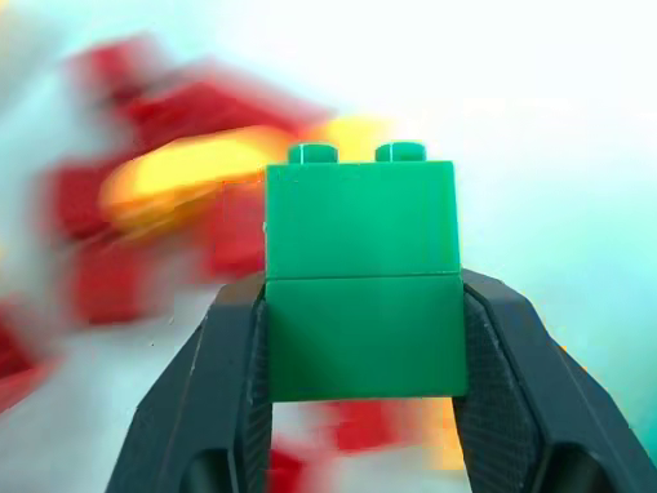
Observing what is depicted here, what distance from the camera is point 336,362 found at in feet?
0.27

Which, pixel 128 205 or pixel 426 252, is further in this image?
pixel 128 205

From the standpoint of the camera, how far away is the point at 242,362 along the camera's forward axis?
6.7 cm

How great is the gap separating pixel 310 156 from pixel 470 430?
5.2cm

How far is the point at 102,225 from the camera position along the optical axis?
0.17 meters

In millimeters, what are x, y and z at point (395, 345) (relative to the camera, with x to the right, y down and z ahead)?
(11, 16, 83)

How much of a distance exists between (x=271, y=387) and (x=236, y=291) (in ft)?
0.06

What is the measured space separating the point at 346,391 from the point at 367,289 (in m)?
0.02

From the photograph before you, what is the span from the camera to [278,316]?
0.274ft

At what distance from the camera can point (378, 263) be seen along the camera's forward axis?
0.08 metres

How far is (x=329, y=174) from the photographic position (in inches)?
3.39

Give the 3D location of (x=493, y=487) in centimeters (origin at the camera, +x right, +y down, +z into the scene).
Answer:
(2.3, 3.3, 7.0)

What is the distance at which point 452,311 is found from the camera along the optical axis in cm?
8.3

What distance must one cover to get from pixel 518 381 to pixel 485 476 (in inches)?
0.71

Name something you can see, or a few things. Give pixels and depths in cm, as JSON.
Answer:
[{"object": "green block", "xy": [363, 270], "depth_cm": 8.4}]

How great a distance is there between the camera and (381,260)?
0.277 feet

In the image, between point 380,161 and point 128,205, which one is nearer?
point 380,161

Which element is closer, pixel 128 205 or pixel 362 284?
pixel 362 284
